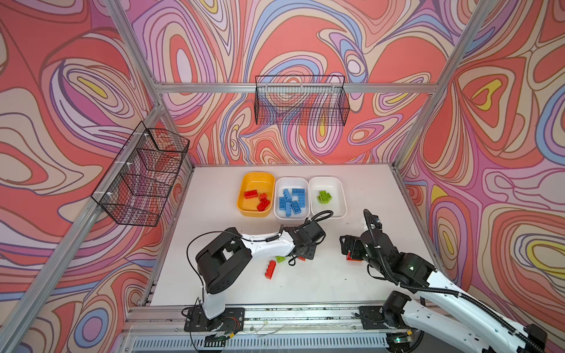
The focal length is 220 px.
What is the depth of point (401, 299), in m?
0.66
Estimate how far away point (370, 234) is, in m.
0.55
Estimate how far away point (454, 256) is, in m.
0.86
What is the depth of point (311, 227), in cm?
71.2
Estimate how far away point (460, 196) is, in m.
0.82
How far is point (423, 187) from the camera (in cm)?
105.4
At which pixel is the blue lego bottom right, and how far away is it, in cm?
(295, 206), 103.2 cm
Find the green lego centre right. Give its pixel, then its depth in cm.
(325, 200), 104.2 cm
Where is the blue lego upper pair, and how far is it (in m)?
(287, 197), 1.065 m
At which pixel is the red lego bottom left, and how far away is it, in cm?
(270, 268), 84.3 cm
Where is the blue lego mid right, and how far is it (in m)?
(295, 191), 1.089 m
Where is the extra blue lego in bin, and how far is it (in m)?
(295, 207), 1.032 m
